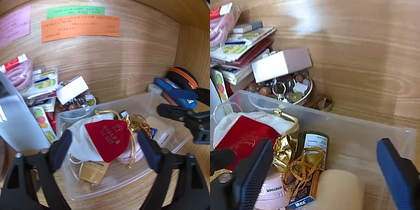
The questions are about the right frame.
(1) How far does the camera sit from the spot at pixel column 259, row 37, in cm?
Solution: The camera is 26.4 cm from the spot at pixel column 259, row 37.
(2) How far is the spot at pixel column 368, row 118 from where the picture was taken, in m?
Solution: Depth: 0.310 m.
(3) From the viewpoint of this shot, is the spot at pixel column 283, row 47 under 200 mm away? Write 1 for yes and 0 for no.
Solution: 0
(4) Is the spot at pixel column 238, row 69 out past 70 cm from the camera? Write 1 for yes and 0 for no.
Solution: 0
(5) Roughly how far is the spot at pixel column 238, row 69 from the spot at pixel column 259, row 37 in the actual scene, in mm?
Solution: Just about 61 mm.
